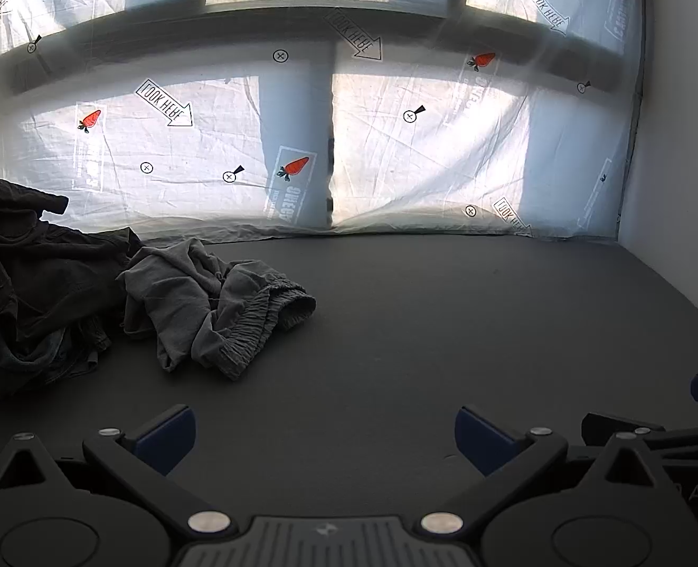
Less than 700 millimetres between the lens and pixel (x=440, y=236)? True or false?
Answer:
false
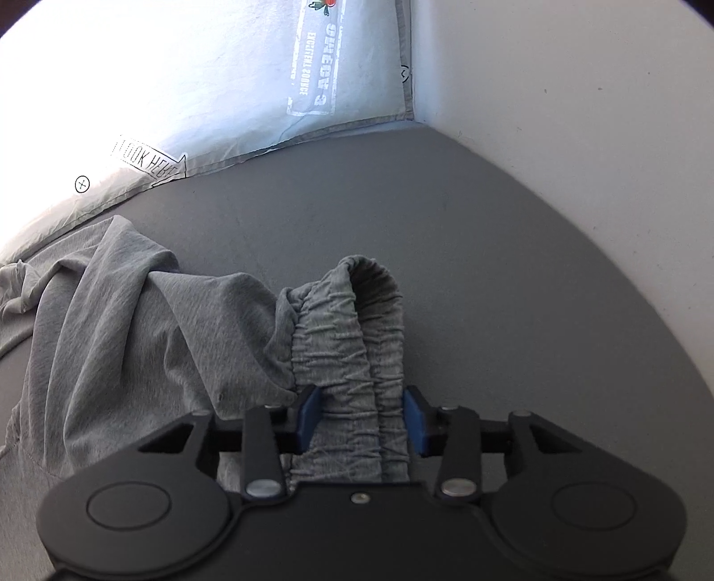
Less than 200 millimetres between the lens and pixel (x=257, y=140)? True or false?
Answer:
false
